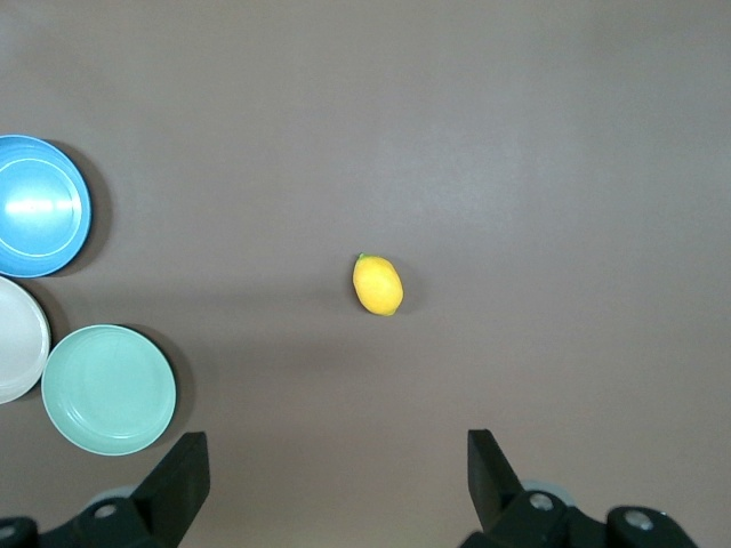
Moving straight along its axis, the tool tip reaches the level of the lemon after 41 cm.
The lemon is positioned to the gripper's right.
